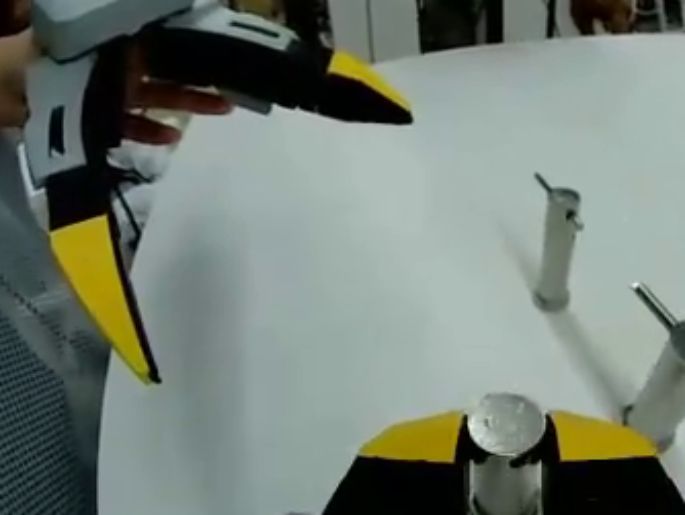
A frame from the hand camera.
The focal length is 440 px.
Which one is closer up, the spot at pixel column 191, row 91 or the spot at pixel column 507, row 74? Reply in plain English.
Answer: Looks like the spot at pixel column 191, row 91.
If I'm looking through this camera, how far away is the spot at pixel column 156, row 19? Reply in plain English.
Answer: Depth: 16.9 centimetres.
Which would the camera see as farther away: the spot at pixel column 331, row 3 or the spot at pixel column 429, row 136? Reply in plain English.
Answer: It would be the spot at pixel column 331, row 3.
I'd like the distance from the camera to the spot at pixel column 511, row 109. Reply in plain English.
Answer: That's 34.5 centimetres.
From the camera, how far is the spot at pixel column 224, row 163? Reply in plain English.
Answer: Approximately 37.5 centimetres.
